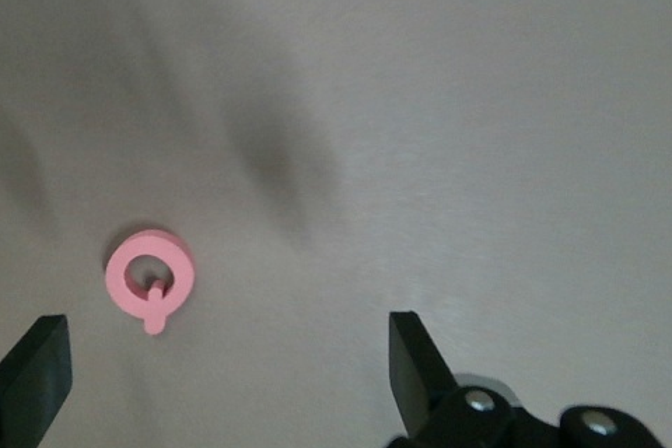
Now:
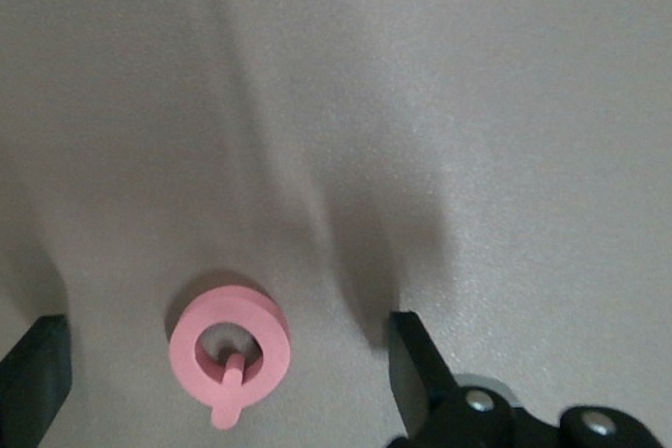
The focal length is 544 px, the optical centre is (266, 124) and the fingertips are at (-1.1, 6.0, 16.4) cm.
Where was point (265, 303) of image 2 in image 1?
[172, 238]
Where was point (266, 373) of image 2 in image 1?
[178, 287]
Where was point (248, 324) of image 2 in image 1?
[161, 254]
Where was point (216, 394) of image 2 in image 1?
[144, 308]
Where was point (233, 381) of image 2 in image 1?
[155, 297]
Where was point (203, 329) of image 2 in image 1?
[129, 262]
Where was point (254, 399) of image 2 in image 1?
[173, 308]
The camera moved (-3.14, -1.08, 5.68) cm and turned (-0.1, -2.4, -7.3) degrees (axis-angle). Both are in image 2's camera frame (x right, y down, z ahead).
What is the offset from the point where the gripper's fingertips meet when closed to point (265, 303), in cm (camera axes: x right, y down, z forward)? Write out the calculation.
In image 1: (172, 238)
Lens distortion: small
Corrected for the turn = (172, 238) rotated by (0.1, 2.4, 7.3) degrees = (182, 225)
Shift in x = 182 - 265 = -83 px
Pixels from centre = 182 - 266 = -84 px
Depth = (focal length * move right - pixels from centre * move ahead) / shift = (544 * (-3.14) - (-84) * 5.68) / (-83) = (-1708.16 - (-477.12)) / (-83) = -1231.04 / (-83) = 14.8 cm
Right of the camera = (x - centre x) * depth / focal length = (265 - 266) * 14.8 / 544 = 0.0 cm
Down from the camera = (y - centre y) * depth / focal length = (303 - 124) * 14.8 / 544 = 4.9 cm
Offset = (right, down, depth) - fingertips = (0.0, 4.9, 14.8) - (-1.1, 6.0, 16.4) = (1.1, -1.1, -1.6) cm
Would closing now pinch that exact spot? maybe
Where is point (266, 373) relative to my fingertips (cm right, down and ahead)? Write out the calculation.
In image 1: (178, 287)
Lens distortion: small
Corrected for the turn = (178, 287) rotated by (0.1, 2.4, 7.3) degrees = (181, 274)
Shift in y = 274 - 373 = -99 px
Pixels from centre = 274 - 124 = 150 px
Depth = (focal length * move down - pixels from centre * move ahead) / shift = (544 * (-1.08) - 150 * 5.68) / (-99) = (-587.52 - 852) / (-99) = -1439.52 / (-99) = 14.5 cm
Right of the camera = (x - centre x) * depth / focal length = (266 - 266) * 14.5 / 544 = 0.0 cm
Down from the camera = (y - centre y) * depth / focal length = (373 - 124) * 14.5 / 544 = 6.6 cm
Offset = (right, down, depth) - fingertips = (0.0, 6.6, 14.5) - (-1.1, 6.0, 16.4) = (1.1, 0.6, -1.9) cm
Would closing now pinch that exact spot? yes
